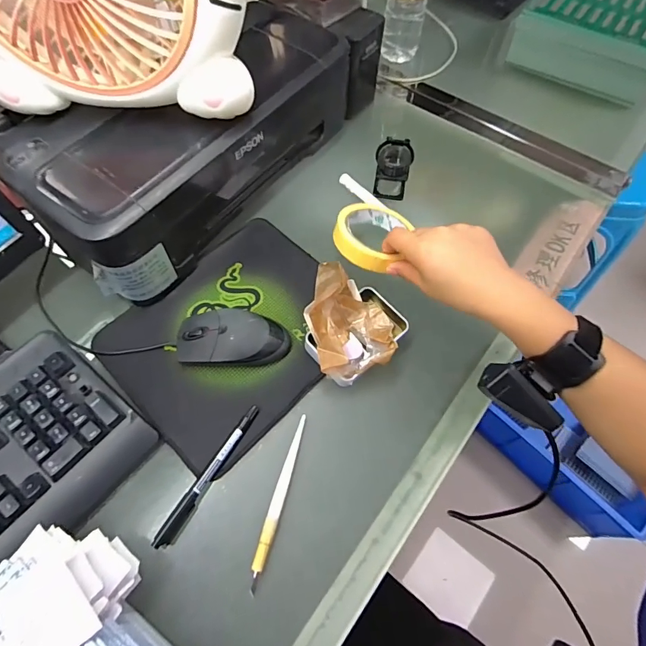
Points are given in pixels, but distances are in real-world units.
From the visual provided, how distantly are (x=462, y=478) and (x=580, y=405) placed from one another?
82.7 centimetres

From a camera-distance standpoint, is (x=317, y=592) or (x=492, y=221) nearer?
(x=317, y=592)

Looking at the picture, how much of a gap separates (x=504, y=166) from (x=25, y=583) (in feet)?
2.224

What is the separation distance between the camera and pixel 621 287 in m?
1.378

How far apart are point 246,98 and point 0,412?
1.203ft

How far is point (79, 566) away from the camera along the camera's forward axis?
0.269 m

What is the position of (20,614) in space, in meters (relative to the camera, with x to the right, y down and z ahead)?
(-0.199, 0.191, 0.260)

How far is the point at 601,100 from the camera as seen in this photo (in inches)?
25.33

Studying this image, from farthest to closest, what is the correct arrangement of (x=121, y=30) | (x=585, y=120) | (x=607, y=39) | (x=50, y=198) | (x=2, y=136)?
(x=585, y=120)
(x=607, y=39)
(x=2, y=136)
(x=50, y=198)
(x=121, y=30)

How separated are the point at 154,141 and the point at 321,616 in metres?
0.462

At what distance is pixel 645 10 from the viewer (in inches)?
24.21

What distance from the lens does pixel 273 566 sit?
0.335m

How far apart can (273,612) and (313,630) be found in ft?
0.114

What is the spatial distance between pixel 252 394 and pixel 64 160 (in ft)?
0.940

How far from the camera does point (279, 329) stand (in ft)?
1.364

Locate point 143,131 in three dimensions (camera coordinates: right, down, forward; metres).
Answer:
(-0.182, -0.194, 0.406)

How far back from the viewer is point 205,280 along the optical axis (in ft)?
1.534

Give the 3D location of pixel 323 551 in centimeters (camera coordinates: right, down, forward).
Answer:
(0.0, 19.7, 34.7)

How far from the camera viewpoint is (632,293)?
1.375 meters

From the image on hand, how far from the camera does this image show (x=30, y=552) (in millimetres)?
285

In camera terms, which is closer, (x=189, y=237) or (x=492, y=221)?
(x=189, y=237)

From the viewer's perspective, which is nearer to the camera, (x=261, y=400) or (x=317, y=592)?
(x=317, y=592)

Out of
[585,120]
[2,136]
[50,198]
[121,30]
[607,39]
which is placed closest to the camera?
[121,30]
